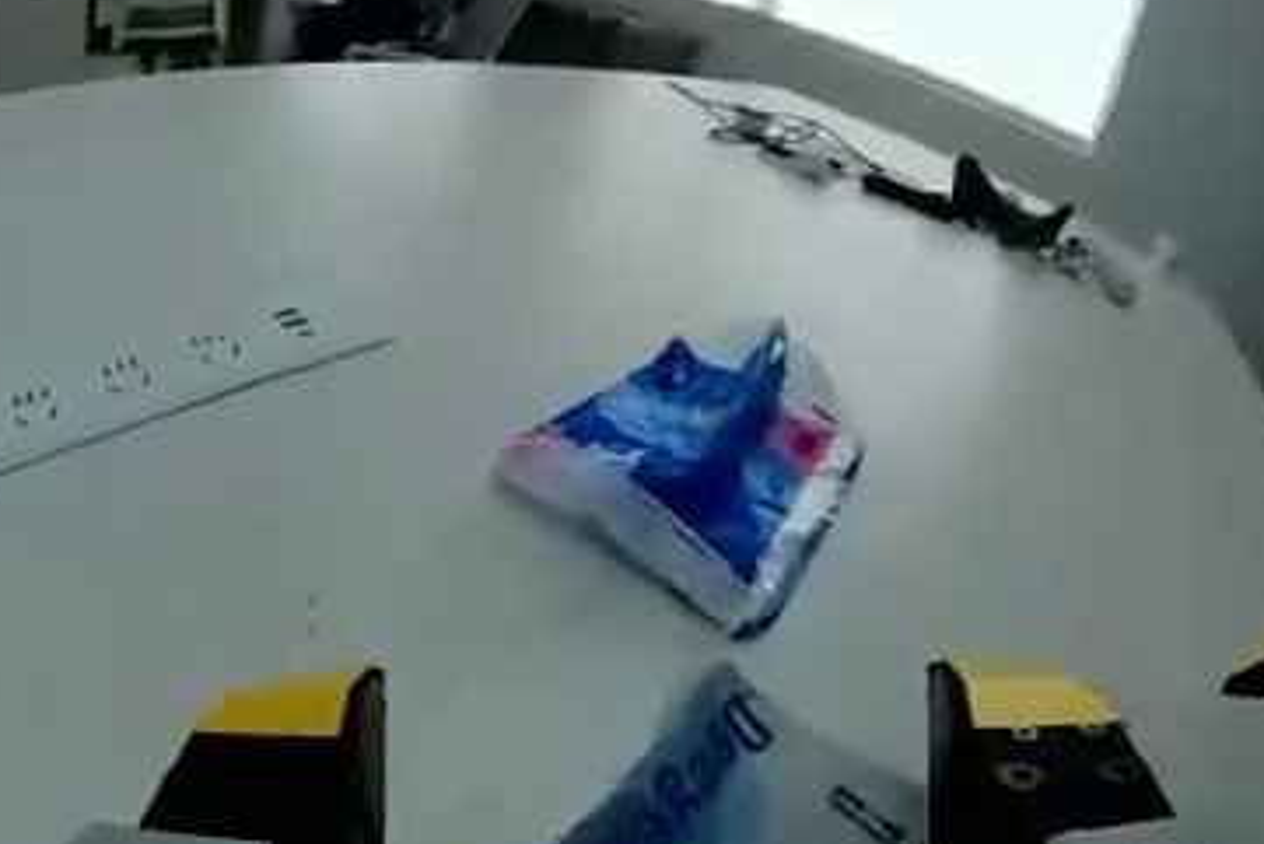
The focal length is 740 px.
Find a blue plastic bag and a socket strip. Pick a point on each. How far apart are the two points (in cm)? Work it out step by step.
Blue plastic bag: at (705, 467), depth ≈ 25.6 cm
Socket strip: at (236, 351), depth ≈ 27.7 cm
Offset across the image ≈ 19.5 cm
Depth offset = 27.7 - 25.6 = 2.1 cm
Distance = sqrt(offset across the image^2 + depth offset^2) = sqrt(19.5^2 + 2.1^2) = 19.6 cm
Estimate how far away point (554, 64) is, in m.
1.96
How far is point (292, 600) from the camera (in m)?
0.19
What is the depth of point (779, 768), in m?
0.16
